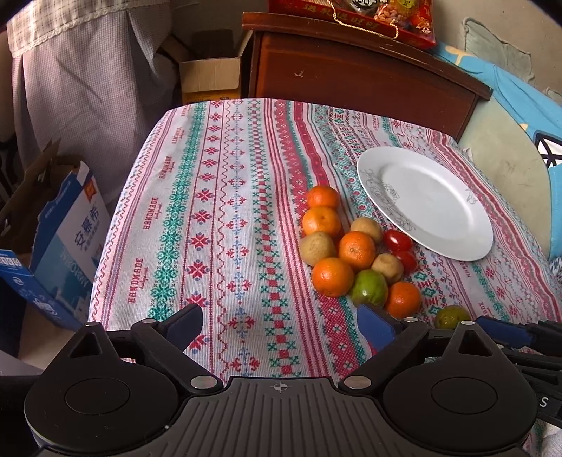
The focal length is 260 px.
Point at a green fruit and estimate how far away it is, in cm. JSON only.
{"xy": [369, 289], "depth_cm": 17.7}
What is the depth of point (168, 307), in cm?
16.8
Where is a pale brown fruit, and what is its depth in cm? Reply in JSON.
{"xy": [317, 246], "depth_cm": 19.5}
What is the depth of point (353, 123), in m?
0.396
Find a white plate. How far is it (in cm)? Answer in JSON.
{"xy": [416, 192], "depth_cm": 30.0}
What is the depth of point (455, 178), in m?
0.330
